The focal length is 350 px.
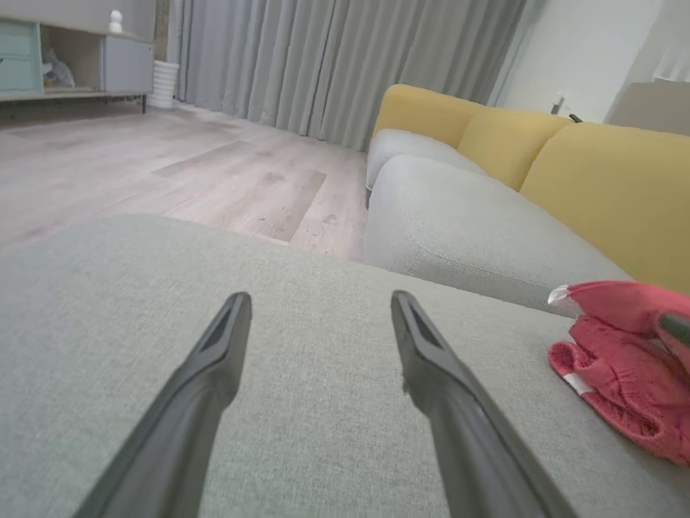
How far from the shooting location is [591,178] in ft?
3.77

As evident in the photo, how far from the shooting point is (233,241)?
0.40 meters

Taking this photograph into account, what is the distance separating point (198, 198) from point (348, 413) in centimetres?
138.9

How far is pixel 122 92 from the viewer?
7.279ft

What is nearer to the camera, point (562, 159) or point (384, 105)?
point (562, 159)

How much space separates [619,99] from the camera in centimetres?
162.8

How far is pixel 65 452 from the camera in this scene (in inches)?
5.80

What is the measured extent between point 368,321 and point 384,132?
2.42 m

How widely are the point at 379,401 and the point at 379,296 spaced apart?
0.460 feet

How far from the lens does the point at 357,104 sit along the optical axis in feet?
11.38

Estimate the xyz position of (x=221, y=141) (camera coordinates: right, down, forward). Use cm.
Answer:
(-86.2, -82.3, 243.1)

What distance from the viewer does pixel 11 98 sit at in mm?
1472

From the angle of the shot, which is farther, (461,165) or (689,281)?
(461,165)

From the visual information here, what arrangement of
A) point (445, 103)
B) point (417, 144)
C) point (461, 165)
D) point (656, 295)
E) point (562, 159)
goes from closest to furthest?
1. point (656, 295)
2. point (562, 159)
3. point (461, 165)
4. point (417, 144)
5. point (445, 103)

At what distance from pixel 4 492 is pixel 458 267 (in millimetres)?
614

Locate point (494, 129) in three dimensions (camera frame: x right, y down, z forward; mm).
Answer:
(843, -733, 2082)

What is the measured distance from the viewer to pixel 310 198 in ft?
5.93

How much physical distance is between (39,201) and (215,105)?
2.81 m

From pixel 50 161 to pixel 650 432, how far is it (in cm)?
187.3

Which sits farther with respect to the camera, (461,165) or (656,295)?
(461,165)

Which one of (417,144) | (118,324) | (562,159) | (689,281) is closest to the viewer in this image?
(118,324)

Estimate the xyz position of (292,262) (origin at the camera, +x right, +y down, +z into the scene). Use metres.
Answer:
(-0.057, 0.003, 0.383)

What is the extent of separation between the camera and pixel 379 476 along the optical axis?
7.04 inches
